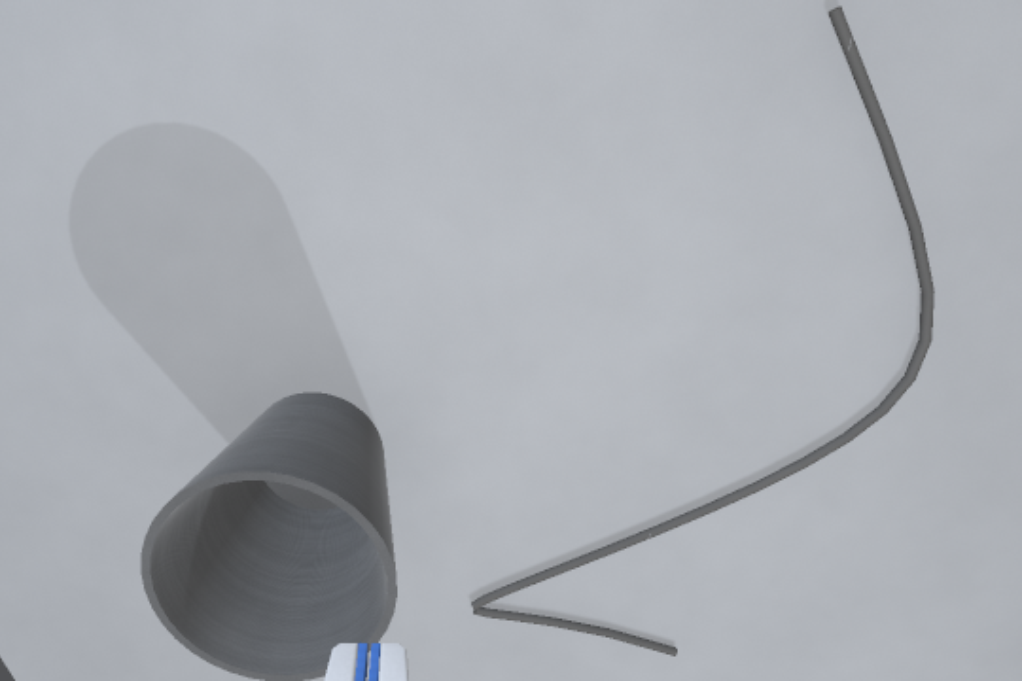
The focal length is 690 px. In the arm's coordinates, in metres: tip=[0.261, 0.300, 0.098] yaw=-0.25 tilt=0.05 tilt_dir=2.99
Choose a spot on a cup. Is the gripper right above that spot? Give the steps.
Cup: pixel (279, 543)
Spot straight below the gripper: (409, 390)
Error right in the picture ≈ -0.050 m
Error up in the picture ≈ -0.056 m
Picture right, in the arm's axes = (cos(yaw), sin(yaw)) = (cos(-0.25), sin(-0.25)) = (0.969, -0.247)
Picture up, in the arm's axes = (-sin(yaw), cos(yaw)) = (0.247, 0.969)
Move = error right × picture right + error up × picture up = -0.050 × (0.969, -0.247) + (-0.056) × (0.247, 0.969) = (-0.062, -0.042) m
Target = tip + move = (0.261, 0.300) + (-0.062, -0.042) = (0.199, 0.258) m
Length of the move = √((-0.062)² + (-0.042)²) = 0.075 m
Lined up (within 0.02 m)? 0.075 ≥ 0.02, so no
